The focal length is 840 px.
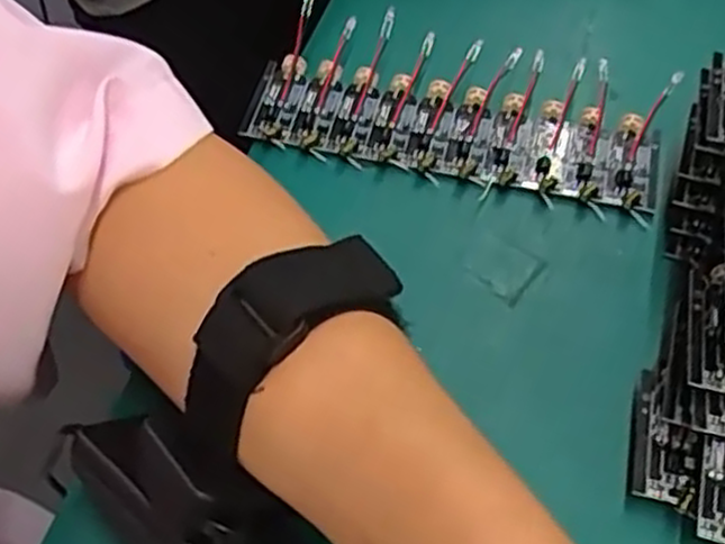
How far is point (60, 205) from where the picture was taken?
8.61 inches

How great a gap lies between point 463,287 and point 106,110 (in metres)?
0.136

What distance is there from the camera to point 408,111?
34.4cm

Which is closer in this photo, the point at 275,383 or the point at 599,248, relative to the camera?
the point at 275,383

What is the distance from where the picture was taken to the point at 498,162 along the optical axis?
0.329 metres

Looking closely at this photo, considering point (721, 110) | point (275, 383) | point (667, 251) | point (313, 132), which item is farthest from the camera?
point (313, 132)

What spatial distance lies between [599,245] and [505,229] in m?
0.036

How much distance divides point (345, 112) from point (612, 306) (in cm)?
13.3

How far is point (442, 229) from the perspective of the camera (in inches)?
12.47

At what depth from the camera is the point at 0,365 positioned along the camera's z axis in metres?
0.249

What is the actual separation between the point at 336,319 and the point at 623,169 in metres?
0.173

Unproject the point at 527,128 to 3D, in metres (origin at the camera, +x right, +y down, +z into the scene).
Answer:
(0.067, -0.058, 0.339)

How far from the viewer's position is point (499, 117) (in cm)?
34.2

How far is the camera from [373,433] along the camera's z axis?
179 mm

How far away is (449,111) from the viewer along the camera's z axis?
13.56 inches

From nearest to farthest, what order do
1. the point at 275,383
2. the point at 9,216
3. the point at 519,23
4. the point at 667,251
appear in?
the point at 275,383
the point at 9,216
the point at 667,251
the point at 519,23

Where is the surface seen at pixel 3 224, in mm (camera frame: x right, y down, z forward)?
(-95, -13, 223)

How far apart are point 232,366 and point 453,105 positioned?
18.3 centimetres

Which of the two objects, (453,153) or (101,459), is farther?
(453,153)

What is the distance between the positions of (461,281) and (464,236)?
21mm

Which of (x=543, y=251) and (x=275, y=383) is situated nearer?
(x=275, y=383)

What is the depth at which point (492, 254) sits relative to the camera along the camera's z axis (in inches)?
12.13

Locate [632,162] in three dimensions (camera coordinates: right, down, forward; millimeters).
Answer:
(107, -43, 330)
